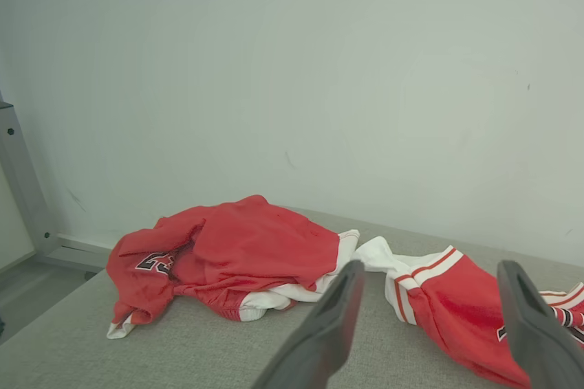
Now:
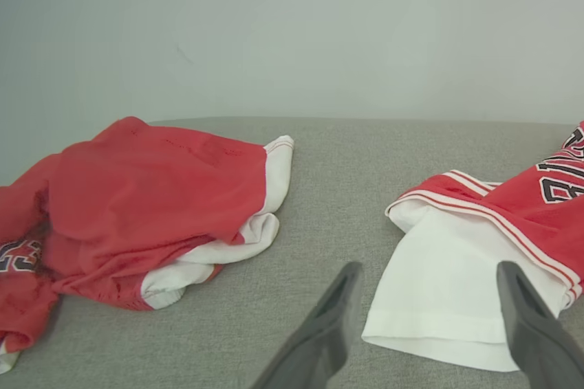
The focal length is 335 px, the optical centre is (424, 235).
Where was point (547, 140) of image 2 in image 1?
[550, 272]
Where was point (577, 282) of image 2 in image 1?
hidden
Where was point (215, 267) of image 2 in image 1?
[291, 301]
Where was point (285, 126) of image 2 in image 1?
[354, 225]
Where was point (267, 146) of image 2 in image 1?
[341, 234]
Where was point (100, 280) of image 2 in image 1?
[216, 290]
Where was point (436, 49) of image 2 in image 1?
[472, 193]
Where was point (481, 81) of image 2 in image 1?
[504, 222]
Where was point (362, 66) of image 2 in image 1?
[414, 196]
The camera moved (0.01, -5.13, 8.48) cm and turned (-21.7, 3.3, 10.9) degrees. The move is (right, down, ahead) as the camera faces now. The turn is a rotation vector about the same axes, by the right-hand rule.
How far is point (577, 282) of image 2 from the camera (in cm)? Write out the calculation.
Match in image 1: hidden, so can't triangulate
Estimated depth ≈ 21.4 cm
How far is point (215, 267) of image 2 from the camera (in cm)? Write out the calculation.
Match in image 1: (291, 301)
Lens distortion: small
With the camera's turn undone = (291, 301) rotated by (21.7, -3.3, -10.9) degrees = (273, 200)
Parallax in y = 200 − 267 = -67 px
Pixels from centre = 200 − 235 = -35 px
Depth = (focal length × move down − pixels from centre × move ahead) ÷ parallax = (335 × (-5.13) − (-35) × 8.48) ÷ (-67) = (-1718.55 − (-296.8)) ÷ (-67) = -1421.75 ÷ (-67) = 21.2 cm
